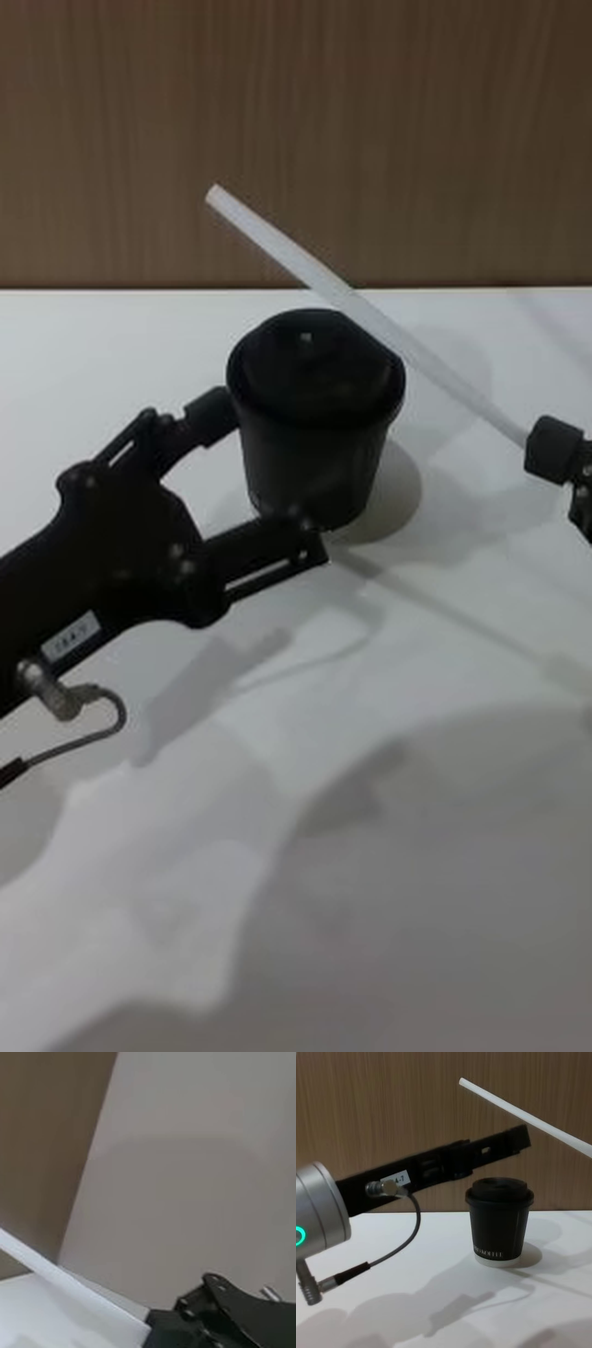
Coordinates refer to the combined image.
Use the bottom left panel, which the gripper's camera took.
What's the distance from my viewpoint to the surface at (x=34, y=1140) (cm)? 74.5
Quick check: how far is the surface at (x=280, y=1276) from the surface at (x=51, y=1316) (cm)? 32.2
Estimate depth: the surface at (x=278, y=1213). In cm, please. 75.5
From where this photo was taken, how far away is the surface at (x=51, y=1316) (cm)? 65.4
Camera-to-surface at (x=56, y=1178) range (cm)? 84.1
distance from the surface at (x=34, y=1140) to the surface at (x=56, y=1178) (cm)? 10.8
